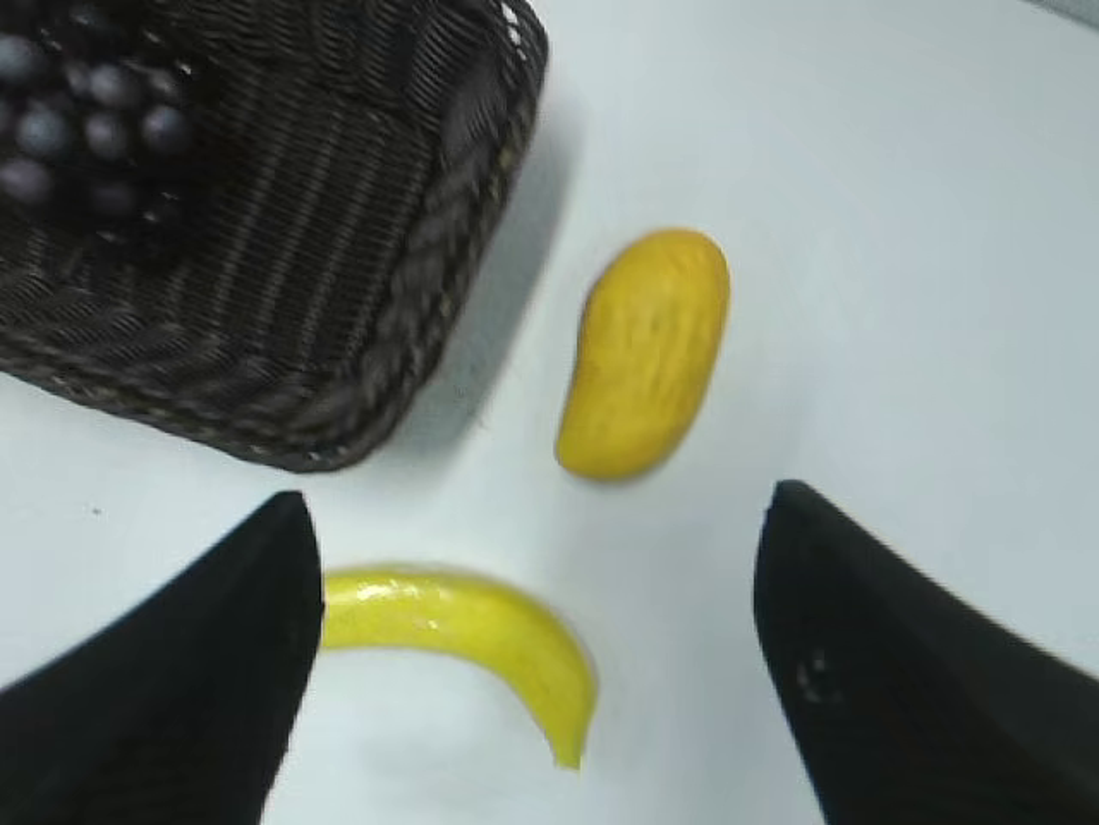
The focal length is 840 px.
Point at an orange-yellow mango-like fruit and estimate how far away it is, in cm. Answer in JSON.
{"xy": [644, 353], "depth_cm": 32.8}
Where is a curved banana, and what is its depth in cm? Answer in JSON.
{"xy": [481, 635], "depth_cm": 34.0}
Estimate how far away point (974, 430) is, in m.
0.389
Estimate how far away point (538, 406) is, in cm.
37.5
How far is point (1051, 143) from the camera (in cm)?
39.3
